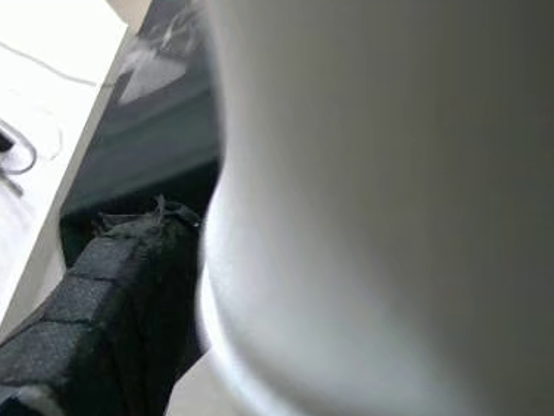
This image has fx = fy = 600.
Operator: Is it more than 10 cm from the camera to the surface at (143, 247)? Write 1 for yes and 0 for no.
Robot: 0
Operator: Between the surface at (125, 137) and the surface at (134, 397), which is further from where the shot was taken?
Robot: the surface at (125, 137)
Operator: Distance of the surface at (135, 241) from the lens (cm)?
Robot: 8.4 cm
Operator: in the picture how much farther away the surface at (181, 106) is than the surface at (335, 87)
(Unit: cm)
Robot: 25.0 cm
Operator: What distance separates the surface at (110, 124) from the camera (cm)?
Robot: 35.7 cm
